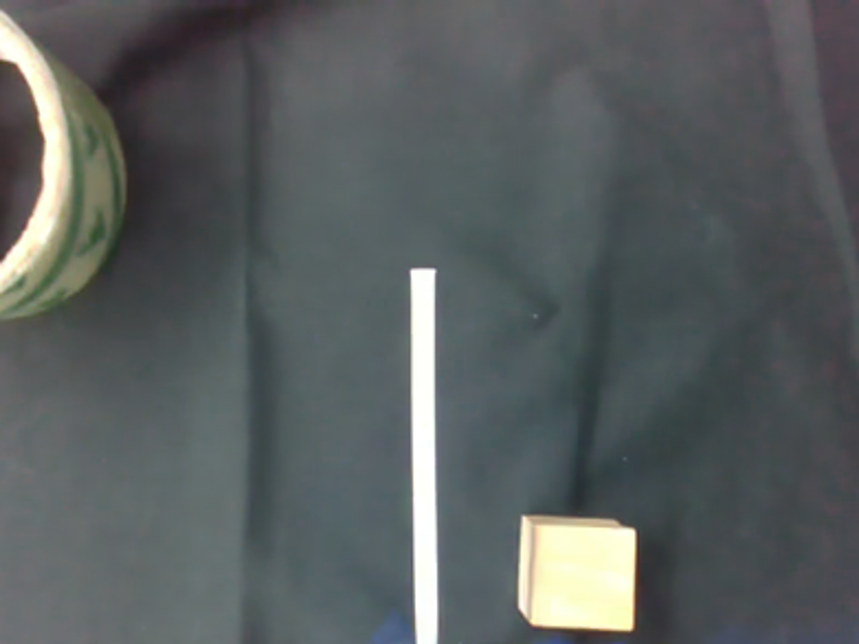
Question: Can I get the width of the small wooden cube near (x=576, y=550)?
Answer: 3.3 centimeters

